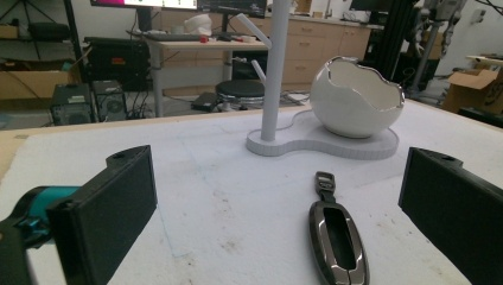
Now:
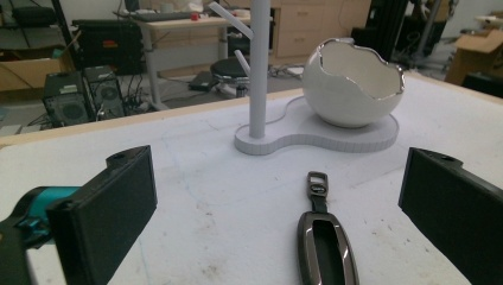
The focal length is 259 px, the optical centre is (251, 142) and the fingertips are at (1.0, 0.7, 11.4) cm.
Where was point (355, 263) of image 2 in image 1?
[363, 246]
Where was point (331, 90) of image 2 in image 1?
[338, 101]
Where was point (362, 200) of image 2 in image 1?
[366, 197]
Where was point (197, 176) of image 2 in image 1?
[212, 169]
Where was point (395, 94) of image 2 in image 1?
[396, 107]
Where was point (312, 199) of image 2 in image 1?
[321, 193]
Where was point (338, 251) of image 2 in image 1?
[348, 234]
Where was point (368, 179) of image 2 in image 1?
[371, 182]
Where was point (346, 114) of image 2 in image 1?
[351, 124]
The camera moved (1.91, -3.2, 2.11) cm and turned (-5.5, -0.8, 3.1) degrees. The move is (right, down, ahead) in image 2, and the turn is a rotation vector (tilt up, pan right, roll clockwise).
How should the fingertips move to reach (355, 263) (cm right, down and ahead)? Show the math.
Match in image 1: (363, 246)
Lens distortion: small
With the camera's turn undone = (363, 246) rotated by (5.5, 0.8, -3.1) degrees = (368, 213)
Disparity in y = 213 - 263 = -50 px
Pixels from centre = 213 - 142 = 71 px
Depth = (focal length * move down - pixels from centre * move ahead) / disparity = (259 * (-3.2) - 71 * 2.11) / (-50) = (-828.8 - 149.81) / (-50) = -978.61 / (-50) = 19.6 cm
Right of the camera = (x - centre x) * depth / focal length = (355 - 251) * 19.6 / 259 = 7.9 cm
Down from the camera = (y - centre y) * depth / focal length = (263 - 142) * 19.6 / 259 = 9.2 cm
From the fingertips = (right, down, depth) - fingertips = (7.9, 9.2, 19.6) - (1.0, 0.7, 11.4) = (6.9, 8.5, 8.2) cm
Would the fingertips close on that exact spot? no
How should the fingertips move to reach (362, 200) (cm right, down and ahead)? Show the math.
Match in image 1: (366, 197)
Lens distortion: small
With the camera's turn undone = (366, 197) rotated by (5.5, 0.8, -3.1) degrees = (371, 165)
Disparity in y = 165 - 200 = -35 px
Pixels from centre = 165 - 142 = 23 px
Depth = (focal length * move down - pixels from centre * move ahead) / disparity = (259 * (-3.2) - 23 * 2.11) / (-35) = (-828.8 - 48.53) / (-35) = -877.33 / (-35) = 25.1 cm
Right of the camera = (x - centre x) * depth / focal length = (362 - 251) * 25.1 / 259 = 10.8 cm
Down from the camera = (y - centre y) * depth / focal length = (200 - 142) * 25.1 / 259 = 5.6 cm
From the fingertips = (right, down, depth) - fingertips = (10.8, 5.6, 25.1) - (1.0, 0.7, 11.4) = (9.8, 4.9, 13.7) cm
Would the fingertips close on that exact spot? no
